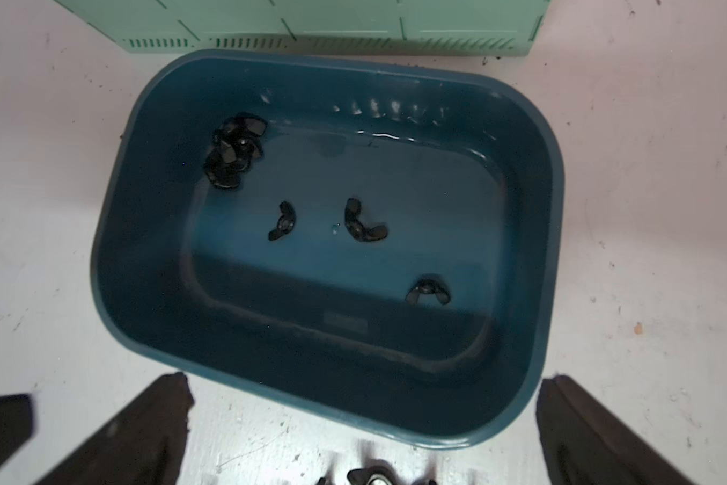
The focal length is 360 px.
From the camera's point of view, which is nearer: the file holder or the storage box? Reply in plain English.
Measured from the camera, the closer of the file holder and the storage box is the storage box.
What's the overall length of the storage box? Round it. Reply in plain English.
Physically, the storage box is about 25cm in length.
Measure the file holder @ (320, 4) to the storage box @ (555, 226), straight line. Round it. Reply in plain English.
Measured in 3D, the distance from the file holder to the storage box is 18cm.
